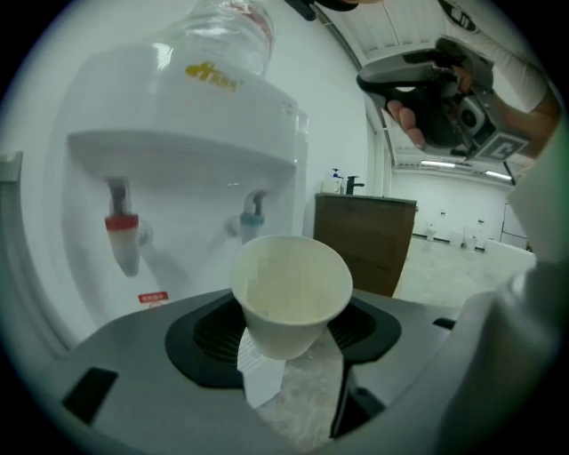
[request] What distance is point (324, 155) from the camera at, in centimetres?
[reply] It's roughly 72.8cm from the lens.
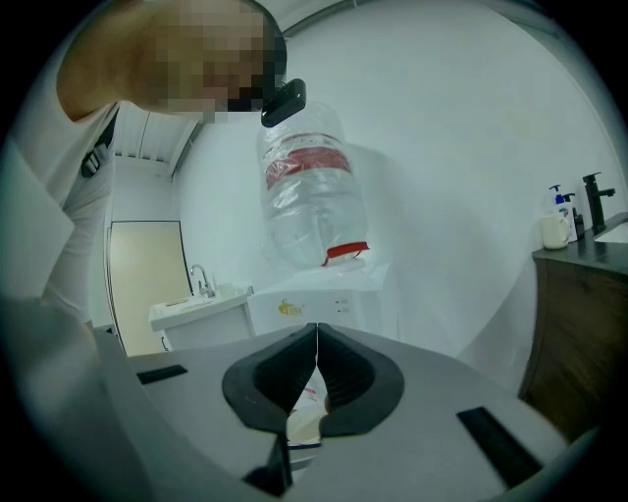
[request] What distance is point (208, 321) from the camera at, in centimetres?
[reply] It's roughly 54.9cm from the lens.
